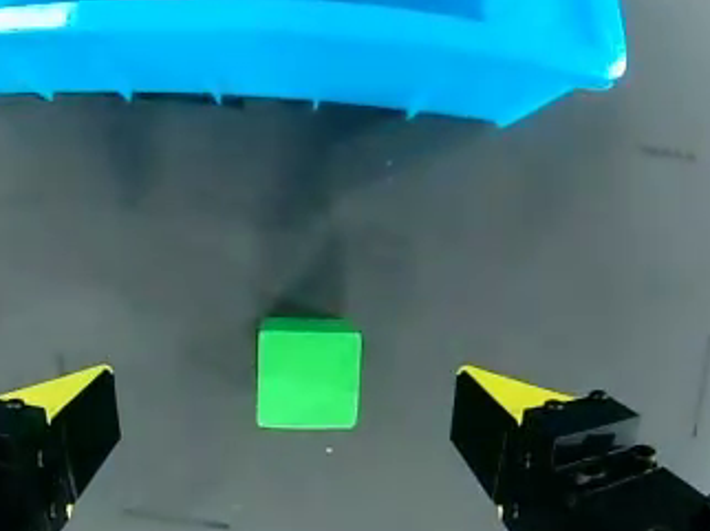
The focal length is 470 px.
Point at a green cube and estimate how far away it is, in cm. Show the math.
Location: (309, 355)
Endpoints: (259, 373), (360, 373)
Span in the image = 360 - 259 = 101 px
Actual span ~ 2.9 cm
Depth = focal length * actual span / span in the image = 470 * 2.9 / 101 = 13.5 cm
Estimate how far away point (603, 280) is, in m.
0.164
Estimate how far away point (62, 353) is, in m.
0.153
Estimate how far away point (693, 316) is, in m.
0.164
